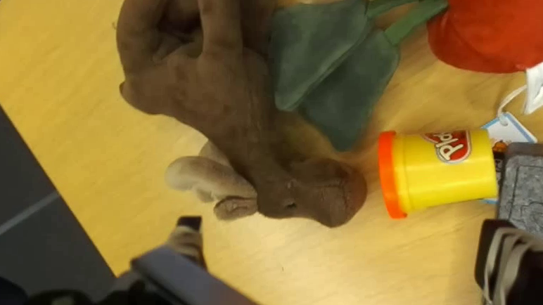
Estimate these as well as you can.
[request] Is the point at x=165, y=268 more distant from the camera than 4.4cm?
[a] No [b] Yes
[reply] [b]
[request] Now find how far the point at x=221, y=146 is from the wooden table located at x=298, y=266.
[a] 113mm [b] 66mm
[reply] [a]
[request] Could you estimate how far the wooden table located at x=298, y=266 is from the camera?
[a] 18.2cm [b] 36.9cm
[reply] [b]
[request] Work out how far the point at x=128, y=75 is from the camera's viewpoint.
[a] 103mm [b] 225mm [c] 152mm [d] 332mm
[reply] [d]
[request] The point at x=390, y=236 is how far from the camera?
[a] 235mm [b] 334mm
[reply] [b]
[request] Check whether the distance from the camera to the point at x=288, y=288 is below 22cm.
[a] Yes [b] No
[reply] [b]
